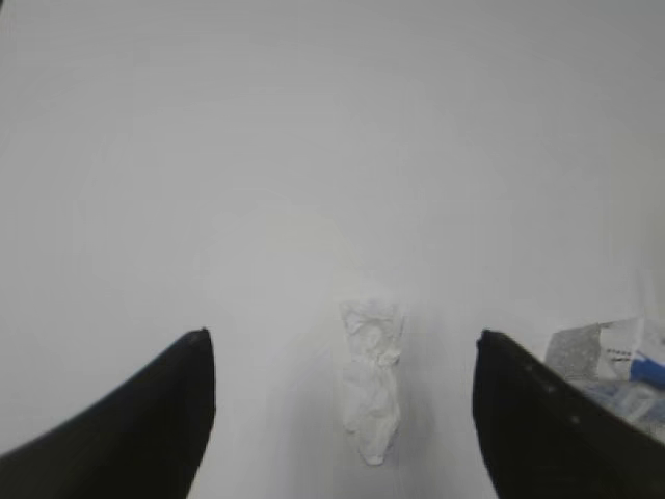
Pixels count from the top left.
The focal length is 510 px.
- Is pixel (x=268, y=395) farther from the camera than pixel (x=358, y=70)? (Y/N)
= N
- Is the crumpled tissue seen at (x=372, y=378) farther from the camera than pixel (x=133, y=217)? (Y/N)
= N
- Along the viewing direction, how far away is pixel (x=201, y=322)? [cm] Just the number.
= 36.8
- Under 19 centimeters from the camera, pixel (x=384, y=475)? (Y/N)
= N
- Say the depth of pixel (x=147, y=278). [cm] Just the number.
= 37.7
